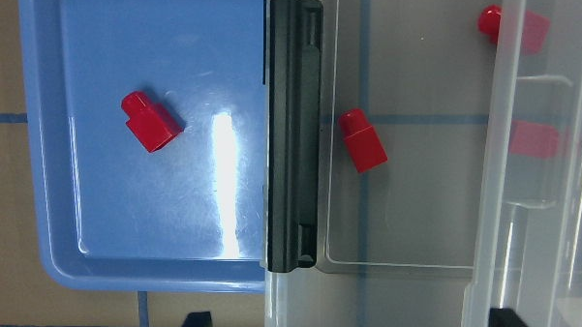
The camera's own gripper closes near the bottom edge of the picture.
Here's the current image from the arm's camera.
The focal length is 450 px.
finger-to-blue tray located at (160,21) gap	377 millimeters
